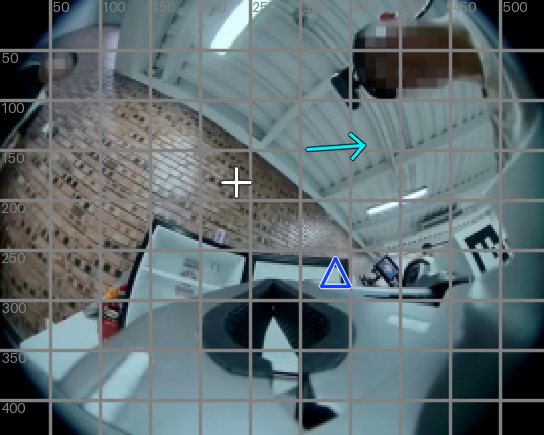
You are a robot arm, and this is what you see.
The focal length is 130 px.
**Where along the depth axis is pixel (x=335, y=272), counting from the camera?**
17.4 inches

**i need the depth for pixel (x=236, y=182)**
43.8 inches

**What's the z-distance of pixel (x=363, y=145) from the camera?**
59.9 inches

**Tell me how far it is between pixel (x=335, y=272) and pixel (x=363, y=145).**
79.3 inches

